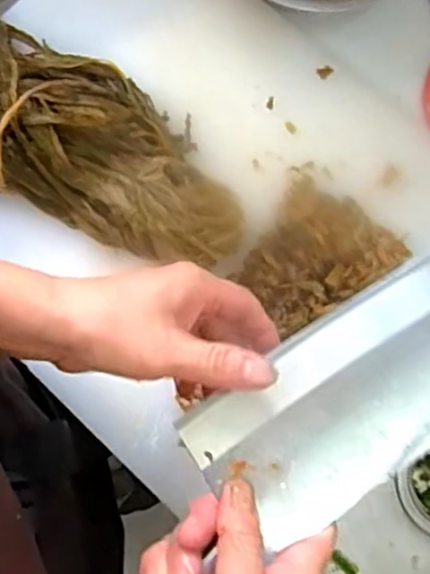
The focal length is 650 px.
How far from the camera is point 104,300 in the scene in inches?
12.79

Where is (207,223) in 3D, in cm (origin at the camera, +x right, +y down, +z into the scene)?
(-0.5, -4.3, 43.1)

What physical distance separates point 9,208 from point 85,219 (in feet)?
0.222

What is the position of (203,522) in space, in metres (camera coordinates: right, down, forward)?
(-0.006, 0.109, 0.327)

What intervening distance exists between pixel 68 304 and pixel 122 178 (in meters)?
0.158

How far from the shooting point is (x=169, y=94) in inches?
19.73

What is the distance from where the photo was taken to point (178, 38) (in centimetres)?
50.2

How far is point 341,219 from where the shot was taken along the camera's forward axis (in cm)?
47.1

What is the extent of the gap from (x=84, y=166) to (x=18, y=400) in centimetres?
16.6

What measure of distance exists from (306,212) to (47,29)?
10.22 inches

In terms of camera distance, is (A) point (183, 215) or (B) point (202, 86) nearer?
(A) point (183, 215)

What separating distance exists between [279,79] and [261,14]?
2.26 inches

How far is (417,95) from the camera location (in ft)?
1.717

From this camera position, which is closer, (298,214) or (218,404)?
(218,404)

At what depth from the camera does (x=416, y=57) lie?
0.523m

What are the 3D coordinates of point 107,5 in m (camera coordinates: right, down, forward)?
(-0.089, -0.234, 0.506)

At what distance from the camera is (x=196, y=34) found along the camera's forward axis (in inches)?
19.76

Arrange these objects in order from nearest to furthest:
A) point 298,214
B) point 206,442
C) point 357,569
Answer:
point 206,442 → point 298,214 → point 357,569

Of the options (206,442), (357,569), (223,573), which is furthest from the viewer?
(357,569)

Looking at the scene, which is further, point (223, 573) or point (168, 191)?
point (168, 191)

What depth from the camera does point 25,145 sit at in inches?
17.63

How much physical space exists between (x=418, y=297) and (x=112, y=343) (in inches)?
6.59

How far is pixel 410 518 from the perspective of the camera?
2.189 feet
